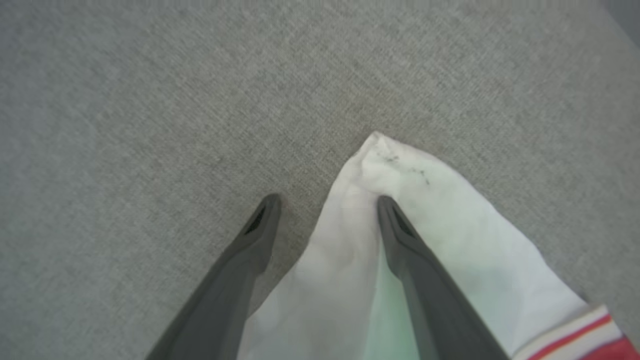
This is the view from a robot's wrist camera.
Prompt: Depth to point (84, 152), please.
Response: In camera coordinates, point (84, 152) has a depth of 0.09m.

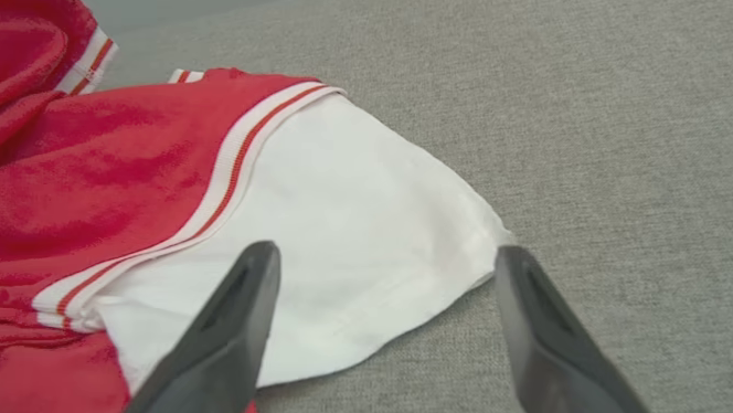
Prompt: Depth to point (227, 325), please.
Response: In camera coordinates, point (227, 325) has a depth of 0.08m.

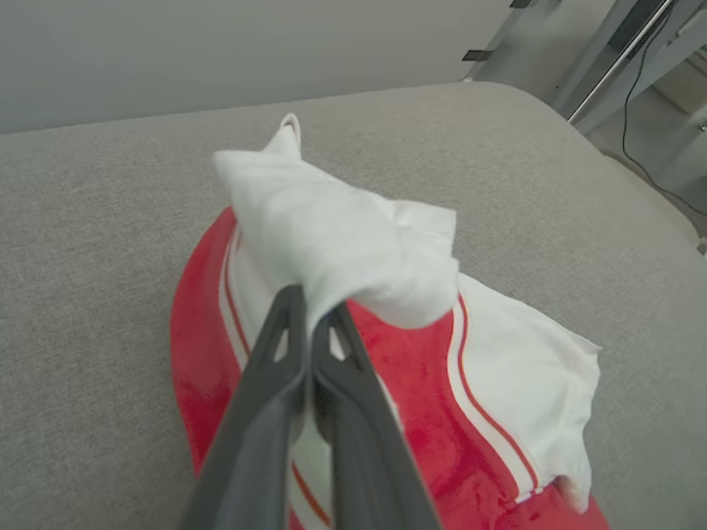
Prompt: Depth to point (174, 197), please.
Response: In camera coordinates, point (174, 197) has a depth of 0.28m.

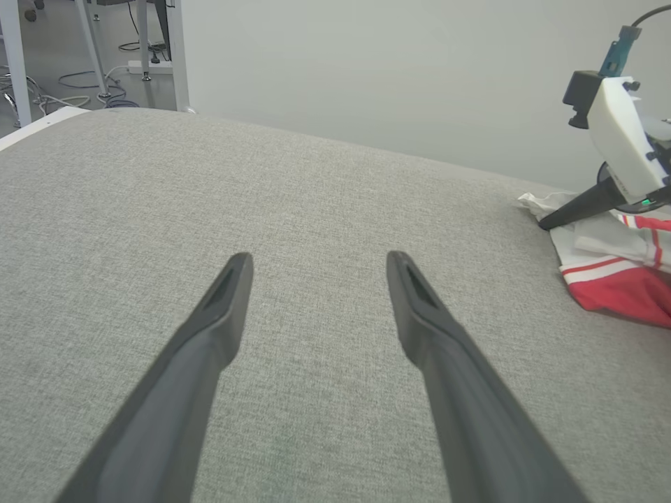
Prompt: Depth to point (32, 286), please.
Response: In camera coordinates, point (32, 286) has a depth of 0.19m.

